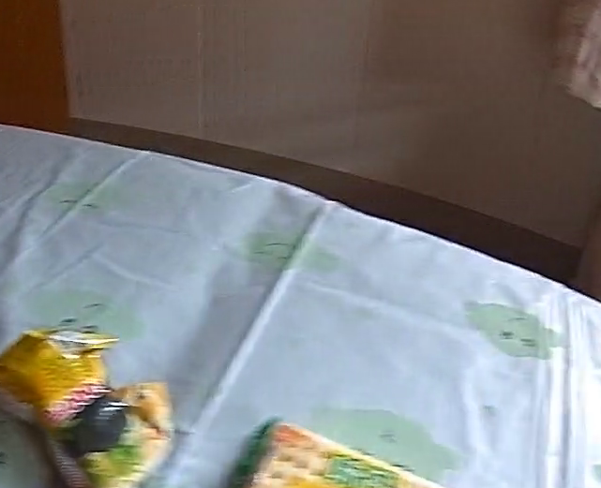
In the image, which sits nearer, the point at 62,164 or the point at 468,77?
the point at 62,164

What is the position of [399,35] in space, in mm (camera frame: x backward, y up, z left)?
(-1181, 457, -217)

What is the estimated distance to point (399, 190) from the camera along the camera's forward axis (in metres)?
1.380

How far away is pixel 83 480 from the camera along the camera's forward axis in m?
0.214

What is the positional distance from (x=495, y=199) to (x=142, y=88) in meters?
0.925

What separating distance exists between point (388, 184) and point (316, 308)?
1079 mm

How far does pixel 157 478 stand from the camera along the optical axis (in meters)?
0.237

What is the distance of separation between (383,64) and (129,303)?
1.041m

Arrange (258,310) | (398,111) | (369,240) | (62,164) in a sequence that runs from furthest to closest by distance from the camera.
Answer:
1. (398,111)
2. (62,164)
3. (369,240)
4. (258,310)

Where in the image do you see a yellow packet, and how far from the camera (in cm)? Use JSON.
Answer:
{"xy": [68, 404], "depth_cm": 23.4}

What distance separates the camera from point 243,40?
1305mm

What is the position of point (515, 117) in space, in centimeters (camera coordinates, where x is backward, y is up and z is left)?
(-118.2, 29.0, -46.5)

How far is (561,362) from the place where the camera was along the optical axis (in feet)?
1.090

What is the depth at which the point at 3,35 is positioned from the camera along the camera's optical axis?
1.206 m

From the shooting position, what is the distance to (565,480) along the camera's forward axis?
264mm

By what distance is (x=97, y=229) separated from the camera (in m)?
0.382

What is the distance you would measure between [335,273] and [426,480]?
0.151 m

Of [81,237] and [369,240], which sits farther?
[369,240]
